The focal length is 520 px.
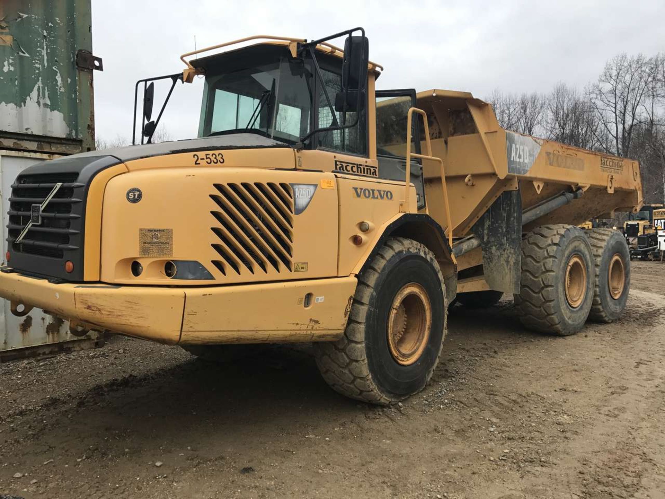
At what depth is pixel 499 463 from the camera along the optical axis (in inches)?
129

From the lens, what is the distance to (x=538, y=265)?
20.8 ft

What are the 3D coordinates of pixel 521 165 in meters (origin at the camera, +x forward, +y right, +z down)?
(5.95, 2.14, -0.96)

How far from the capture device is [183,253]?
9.59 feet

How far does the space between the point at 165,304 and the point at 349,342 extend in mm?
1426

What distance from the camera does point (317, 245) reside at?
138 inches

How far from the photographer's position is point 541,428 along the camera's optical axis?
382 cm

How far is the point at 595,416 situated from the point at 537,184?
318cm

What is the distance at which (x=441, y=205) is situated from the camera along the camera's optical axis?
5.90 meters

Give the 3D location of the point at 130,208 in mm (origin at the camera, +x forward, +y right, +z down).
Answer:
(2924, -1131, -229)

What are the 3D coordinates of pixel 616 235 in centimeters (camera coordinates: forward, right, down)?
(773, 420, -21)

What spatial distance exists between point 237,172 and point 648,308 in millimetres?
8355

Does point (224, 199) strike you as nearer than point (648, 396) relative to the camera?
Yes

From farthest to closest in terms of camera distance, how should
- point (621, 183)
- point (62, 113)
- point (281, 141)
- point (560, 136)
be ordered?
point (560, 136)
point (621, 183)
point (62, 113)
point (281, 141)

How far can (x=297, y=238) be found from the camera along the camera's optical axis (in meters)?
3.38

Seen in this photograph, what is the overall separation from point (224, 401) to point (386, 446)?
143cm

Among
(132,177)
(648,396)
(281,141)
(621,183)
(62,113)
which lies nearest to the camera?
(132,177)

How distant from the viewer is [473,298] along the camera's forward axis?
8.41m

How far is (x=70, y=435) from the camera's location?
3590 millimetres

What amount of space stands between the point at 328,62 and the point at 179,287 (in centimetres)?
212

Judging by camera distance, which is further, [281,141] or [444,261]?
[444,261]

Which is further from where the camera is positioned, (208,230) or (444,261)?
(444,261)

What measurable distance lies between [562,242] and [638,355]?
5.01 feet
